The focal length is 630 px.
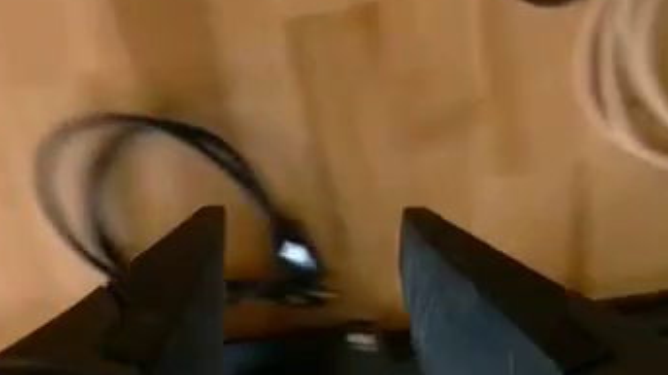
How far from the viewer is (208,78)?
0.972 ft

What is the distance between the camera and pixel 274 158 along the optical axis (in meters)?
0.316

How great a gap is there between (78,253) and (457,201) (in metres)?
0.200

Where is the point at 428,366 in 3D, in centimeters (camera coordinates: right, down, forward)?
(1.3, 2.6, 9.7)

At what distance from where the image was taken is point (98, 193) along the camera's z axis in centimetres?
31.5

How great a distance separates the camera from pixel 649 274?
360mm

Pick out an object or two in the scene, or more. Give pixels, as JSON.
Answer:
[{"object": "thin black USB cable", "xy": [189, 135]}]

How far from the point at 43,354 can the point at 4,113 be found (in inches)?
10.93

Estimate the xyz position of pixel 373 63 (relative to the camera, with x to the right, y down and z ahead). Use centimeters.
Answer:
(1.8, -5.9, 29.9)

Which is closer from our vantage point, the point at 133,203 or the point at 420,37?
the point at 420,37

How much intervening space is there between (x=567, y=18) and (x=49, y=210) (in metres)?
0.272

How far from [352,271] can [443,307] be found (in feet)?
0.847

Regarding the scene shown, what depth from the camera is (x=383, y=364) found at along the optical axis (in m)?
0.345

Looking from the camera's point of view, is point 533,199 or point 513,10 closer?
point 513,10

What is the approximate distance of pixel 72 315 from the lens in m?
0.067

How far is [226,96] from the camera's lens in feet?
0.985

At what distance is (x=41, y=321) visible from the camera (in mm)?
348
